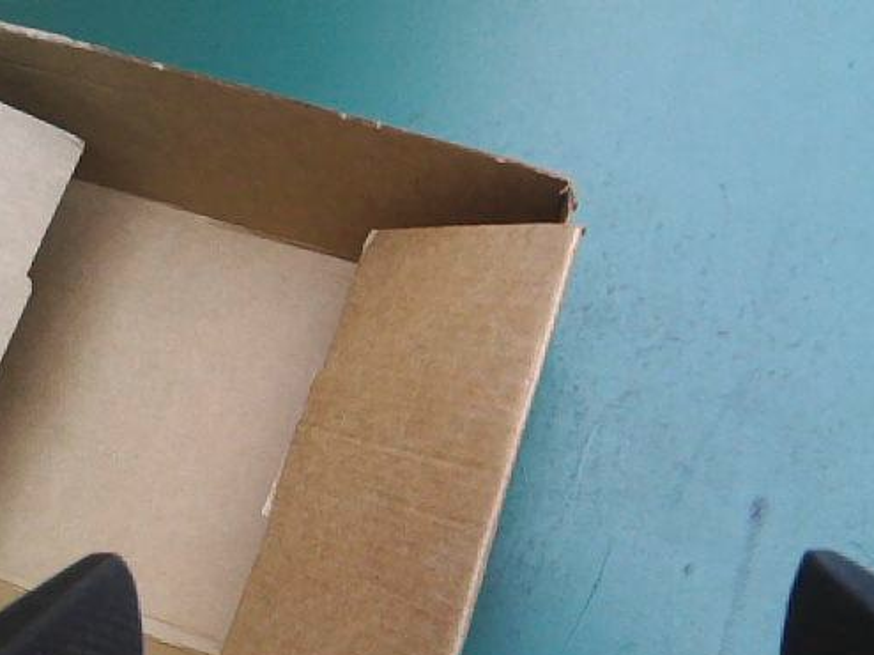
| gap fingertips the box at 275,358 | 27.5cm. |
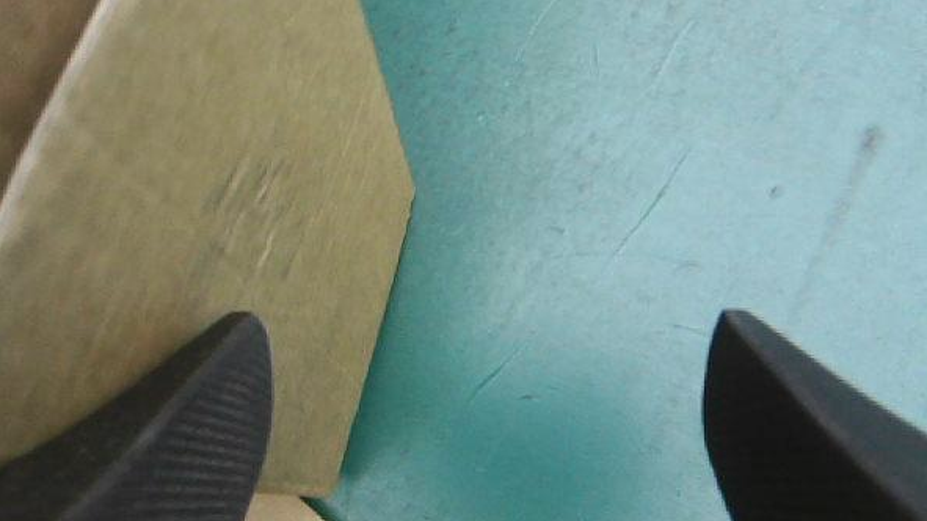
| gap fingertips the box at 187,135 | 5.6cm. |
